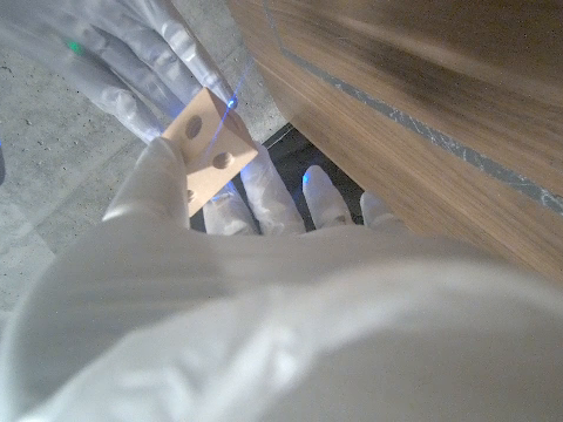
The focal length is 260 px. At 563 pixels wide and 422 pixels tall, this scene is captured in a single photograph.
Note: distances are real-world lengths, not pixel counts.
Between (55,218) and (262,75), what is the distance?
61.1 cm

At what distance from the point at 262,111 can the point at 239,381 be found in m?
0.770

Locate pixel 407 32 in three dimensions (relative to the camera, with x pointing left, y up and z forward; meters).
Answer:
(-0.099, 0.128, 0.205)

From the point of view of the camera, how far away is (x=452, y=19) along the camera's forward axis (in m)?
0.169

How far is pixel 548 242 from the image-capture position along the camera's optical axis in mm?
210

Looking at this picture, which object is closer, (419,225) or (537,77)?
(537,77)

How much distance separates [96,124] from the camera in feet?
1.925

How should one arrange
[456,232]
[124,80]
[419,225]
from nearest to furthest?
[124,80]
[456,232]
[419,225]

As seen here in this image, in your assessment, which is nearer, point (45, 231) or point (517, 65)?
point (517, 65)

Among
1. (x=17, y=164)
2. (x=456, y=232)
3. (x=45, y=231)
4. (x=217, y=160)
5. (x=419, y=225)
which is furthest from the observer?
(x=45, y=231)

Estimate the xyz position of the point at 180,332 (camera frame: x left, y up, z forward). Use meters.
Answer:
(0.018, -0.020, 0.046)

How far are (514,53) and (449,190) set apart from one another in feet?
0.512

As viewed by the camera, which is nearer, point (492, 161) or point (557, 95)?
point (557, 95)

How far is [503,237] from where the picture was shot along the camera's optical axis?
10.04 inches

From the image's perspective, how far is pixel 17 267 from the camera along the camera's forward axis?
68.3 cm

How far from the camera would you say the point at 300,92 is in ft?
1.653

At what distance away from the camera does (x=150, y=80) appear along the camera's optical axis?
0.661ft

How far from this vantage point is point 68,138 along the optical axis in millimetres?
577

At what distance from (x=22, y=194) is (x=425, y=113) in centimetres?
79.6

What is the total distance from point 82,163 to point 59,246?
243 mm

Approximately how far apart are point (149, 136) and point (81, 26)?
6.7 cm

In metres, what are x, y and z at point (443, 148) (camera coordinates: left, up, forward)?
(-0.158, 0.056, 0.251)

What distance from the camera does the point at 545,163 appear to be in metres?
0.173
